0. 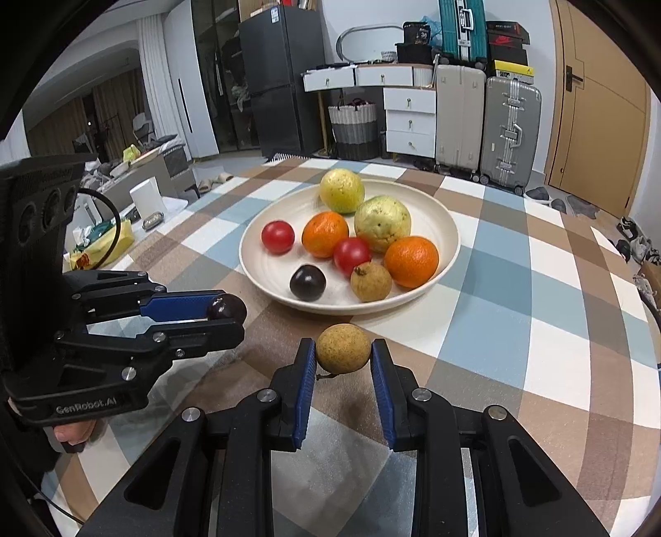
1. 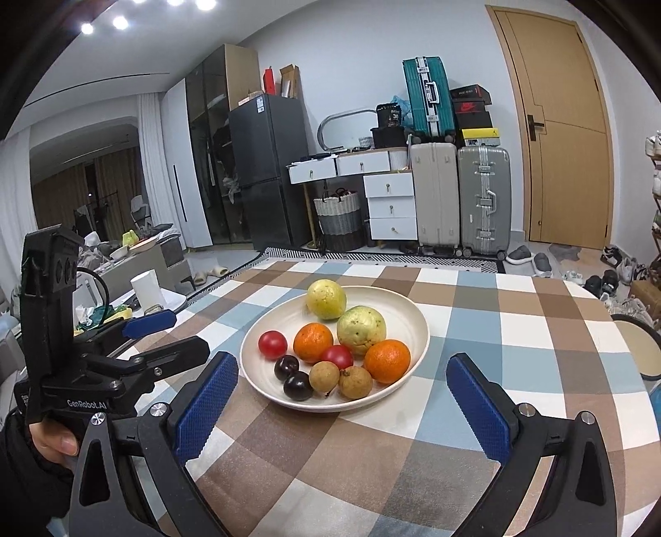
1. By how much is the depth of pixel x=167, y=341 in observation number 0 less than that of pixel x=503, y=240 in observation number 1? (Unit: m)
1.264
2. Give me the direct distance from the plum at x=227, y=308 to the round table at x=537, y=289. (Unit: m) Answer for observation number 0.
0.243
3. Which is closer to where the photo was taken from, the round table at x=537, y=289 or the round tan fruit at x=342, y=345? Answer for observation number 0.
round tan fruit
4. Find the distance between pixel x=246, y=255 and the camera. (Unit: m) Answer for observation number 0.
0.209
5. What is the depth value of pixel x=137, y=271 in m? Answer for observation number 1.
0.981
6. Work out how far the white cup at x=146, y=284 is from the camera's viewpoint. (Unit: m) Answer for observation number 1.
0.600
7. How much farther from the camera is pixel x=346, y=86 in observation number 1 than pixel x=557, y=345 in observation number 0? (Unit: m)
1.570
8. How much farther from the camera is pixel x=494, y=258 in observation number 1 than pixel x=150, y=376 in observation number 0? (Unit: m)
1.368
